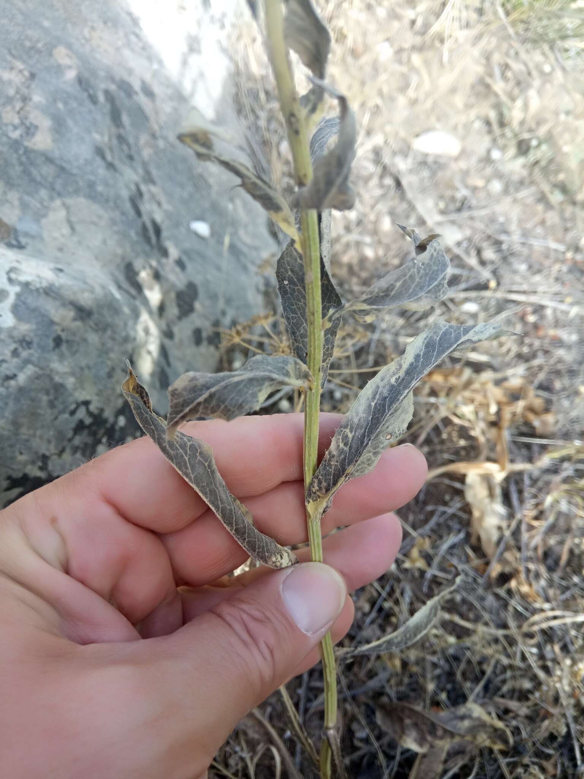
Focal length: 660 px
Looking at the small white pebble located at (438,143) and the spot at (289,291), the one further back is the small white pebble located at (438,143).
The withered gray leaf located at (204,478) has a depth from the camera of 0.19 m.
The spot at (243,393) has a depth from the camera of 0.15 m.
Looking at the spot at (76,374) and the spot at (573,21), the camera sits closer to the spot at (76,374).
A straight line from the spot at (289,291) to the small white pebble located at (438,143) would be 0.29 m long.
